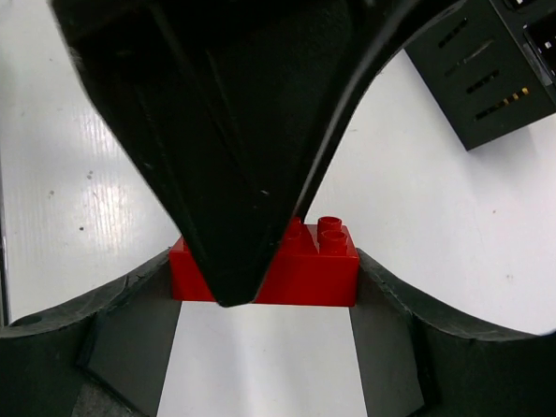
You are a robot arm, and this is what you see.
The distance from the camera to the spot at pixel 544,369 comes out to 42 mm.
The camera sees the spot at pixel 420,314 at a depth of 81 mm.
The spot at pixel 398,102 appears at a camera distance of 459 mm.
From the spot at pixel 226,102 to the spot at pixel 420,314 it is 64 mm.
